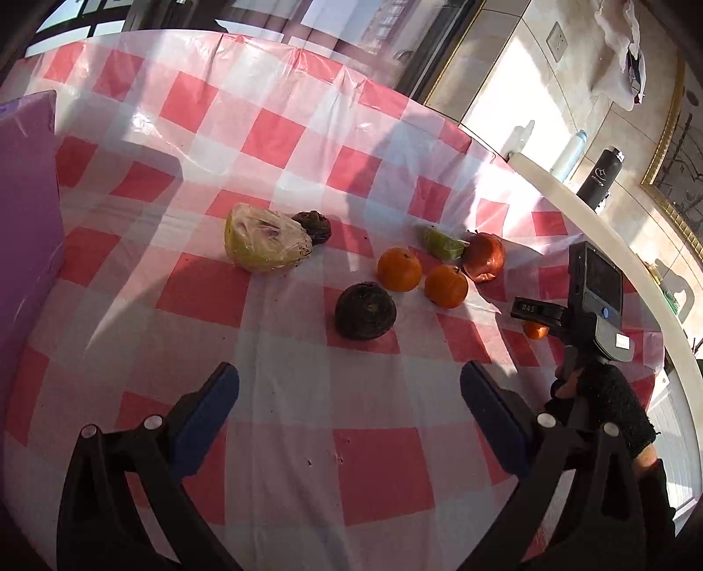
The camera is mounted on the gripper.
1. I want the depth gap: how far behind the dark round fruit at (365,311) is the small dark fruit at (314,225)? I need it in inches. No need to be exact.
about 2 inches
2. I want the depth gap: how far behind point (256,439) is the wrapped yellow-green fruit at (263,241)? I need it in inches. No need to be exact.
about 2 inches
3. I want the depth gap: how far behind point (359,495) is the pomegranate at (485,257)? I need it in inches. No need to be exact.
about 8 inches
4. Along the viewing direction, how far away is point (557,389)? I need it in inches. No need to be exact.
about 8 inches
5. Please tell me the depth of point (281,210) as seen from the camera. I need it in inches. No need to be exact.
about 11 inches
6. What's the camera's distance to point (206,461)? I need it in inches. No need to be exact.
about 4 inches
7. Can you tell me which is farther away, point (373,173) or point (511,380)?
point (373,173)
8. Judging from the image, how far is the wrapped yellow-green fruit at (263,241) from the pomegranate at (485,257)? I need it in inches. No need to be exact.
about 11 inches
